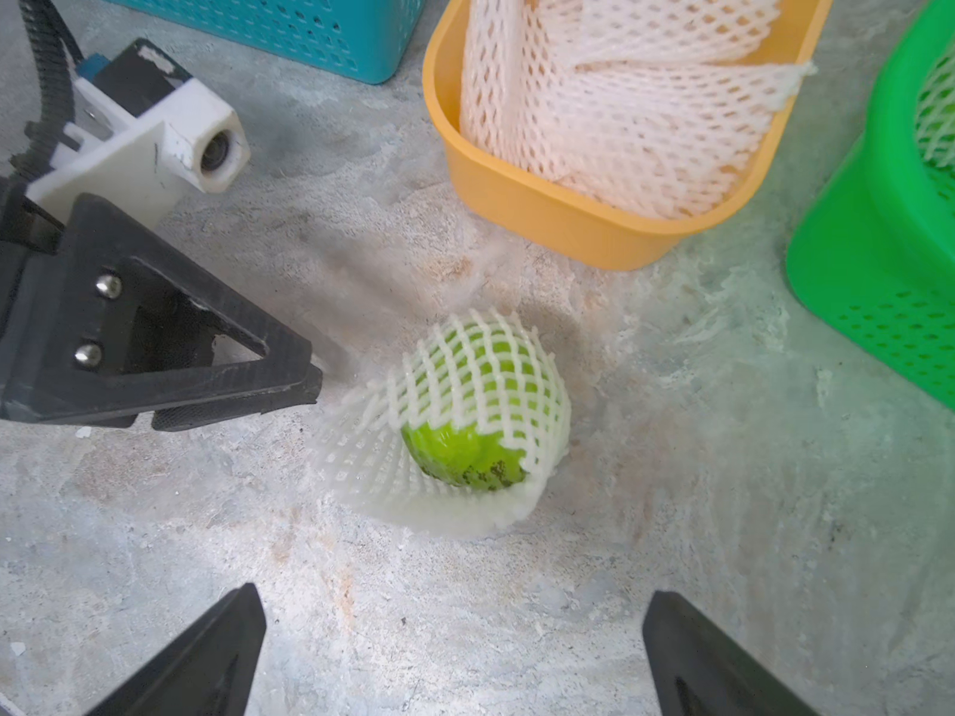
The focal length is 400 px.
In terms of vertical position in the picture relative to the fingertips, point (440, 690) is further down.
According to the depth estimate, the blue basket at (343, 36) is 8.8 in from the camera.
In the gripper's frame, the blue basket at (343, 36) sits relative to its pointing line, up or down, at 5.8 in up.
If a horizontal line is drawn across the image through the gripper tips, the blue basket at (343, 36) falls above it.
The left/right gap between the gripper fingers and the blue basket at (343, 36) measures 2.5 in left.
